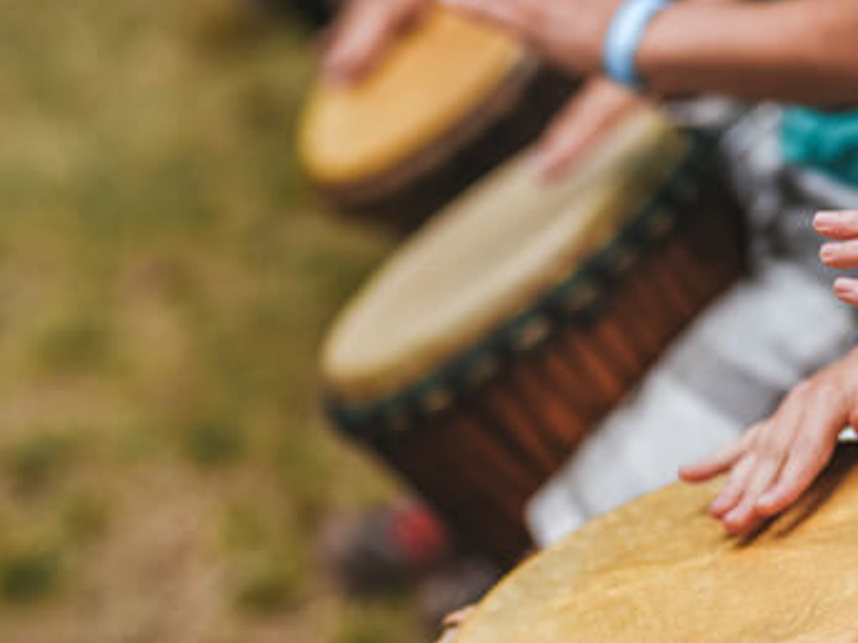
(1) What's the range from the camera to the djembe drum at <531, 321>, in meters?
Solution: Approximately 1.521 meters.
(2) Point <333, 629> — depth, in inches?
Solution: Approximately 80.0 inches.
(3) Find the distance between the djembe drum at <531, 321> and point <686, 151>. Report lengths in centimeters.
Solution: Approximately 18.3 centimeters.
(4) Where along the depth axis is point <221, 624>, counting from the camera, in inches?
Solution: Approximately 83.0 inches.
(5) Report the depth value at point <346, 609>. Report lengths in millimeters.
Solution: Approximately 2069 millimeters.
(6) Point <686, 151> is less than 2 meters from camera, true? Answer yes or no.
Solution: Yes.
